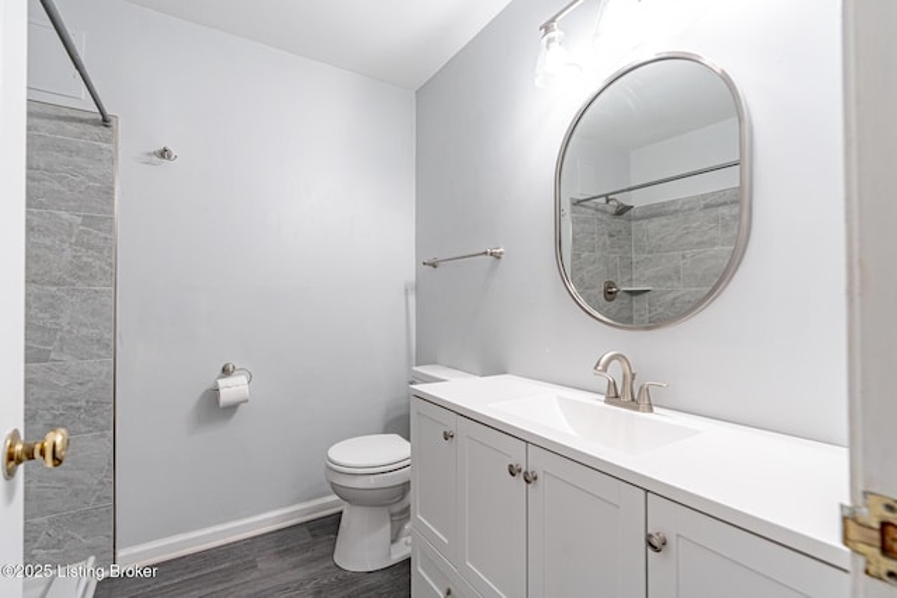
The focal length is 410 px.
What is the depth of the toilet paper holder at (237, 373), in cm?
199.2
